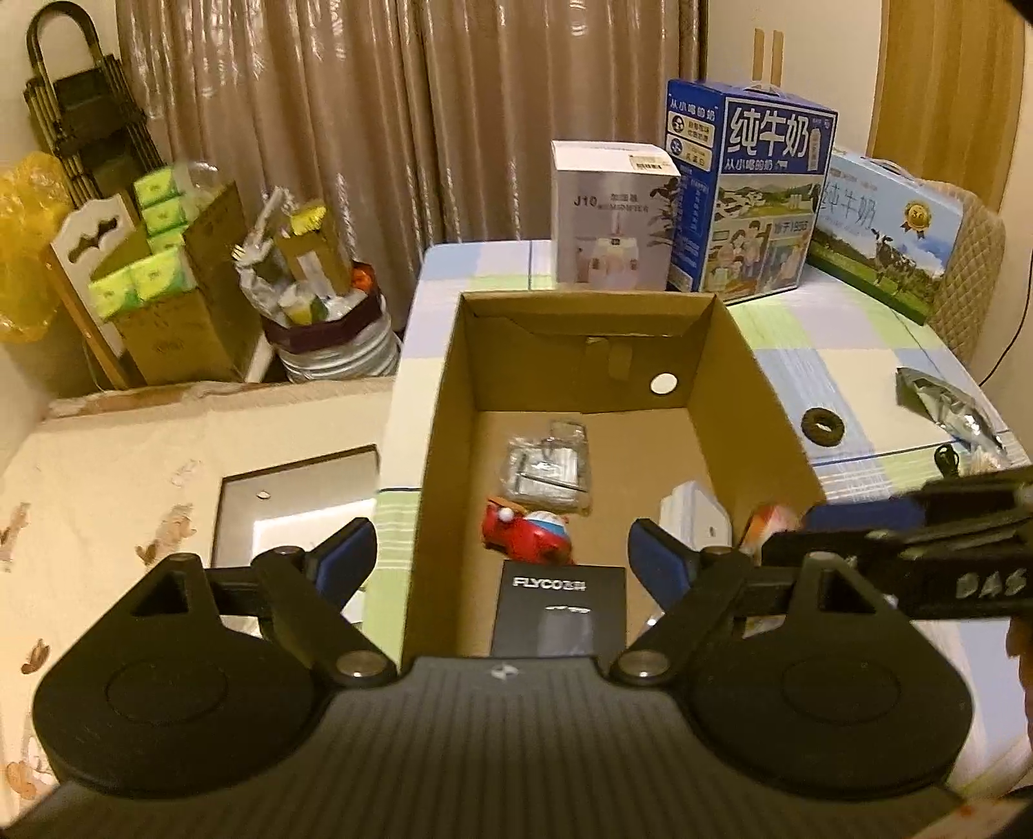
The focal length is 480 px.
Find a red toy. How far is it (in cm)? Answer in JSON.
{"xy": [526, 536], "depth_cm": 30.9}
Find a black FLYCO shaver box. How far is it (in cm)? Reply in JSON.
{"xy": [559, 610], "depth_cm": 26.6}
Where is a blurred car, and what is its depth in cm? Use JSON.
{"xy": [764, 523], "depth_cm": 17.5}
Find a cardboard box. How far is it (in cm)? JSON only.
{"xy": [581, 303], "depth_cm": 36.8}
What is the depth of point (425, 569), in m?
0.23
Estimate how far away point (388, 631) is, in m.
0.30
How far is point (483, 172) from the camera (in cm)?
140.6
